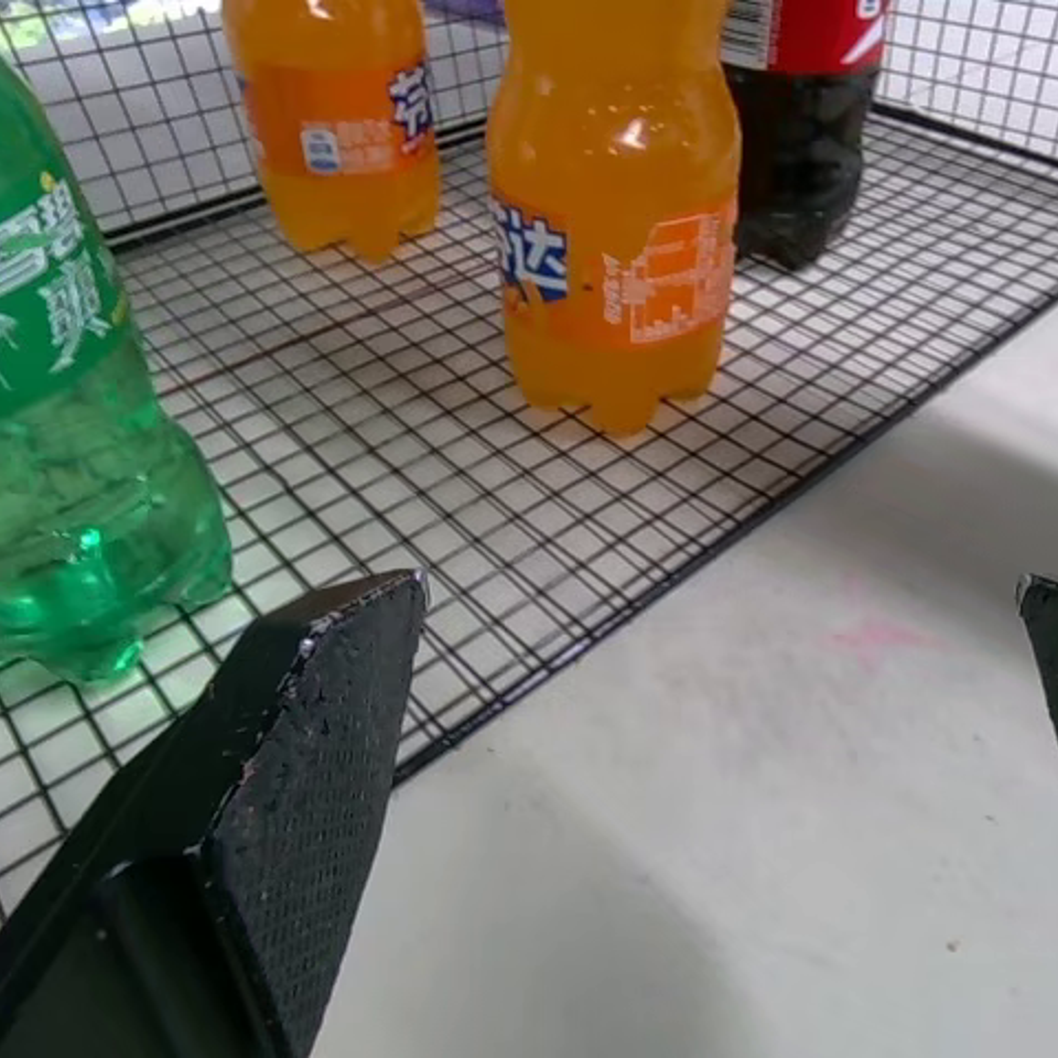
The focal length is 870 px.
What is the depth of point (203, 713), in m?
0.07
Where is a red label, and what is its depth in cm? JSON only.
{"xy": [770, 34], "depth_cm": 25.6}
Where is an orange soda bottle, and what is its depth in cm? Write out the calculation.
Position in the image: (613, 126)
Edge pixels: (494, 216), (735, 216)
Apparent size = 735 - 494 = 241 px
True size ≈ 5.8 cm
Depth = focal length × true size / apparent size = 870 × 5.8 / 241 = 20.9 cm
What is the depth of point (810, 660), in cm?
19.0
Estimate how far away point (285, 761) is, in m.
0.07
